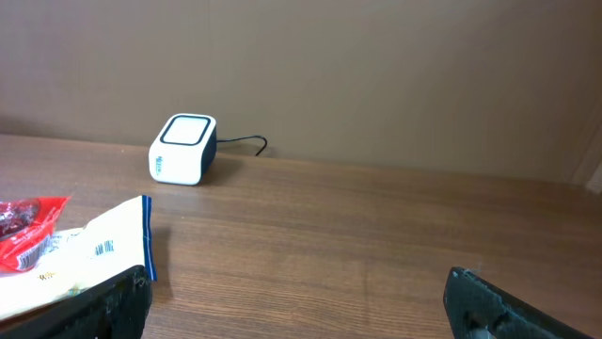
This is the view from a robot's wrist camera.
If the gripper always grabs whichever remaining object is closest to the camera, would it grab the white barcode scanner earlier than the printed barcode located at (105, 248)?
No.
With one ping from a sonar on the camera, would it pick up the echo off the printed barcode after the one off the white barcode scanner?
No.
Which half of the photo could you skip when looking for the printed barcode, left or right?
Right.
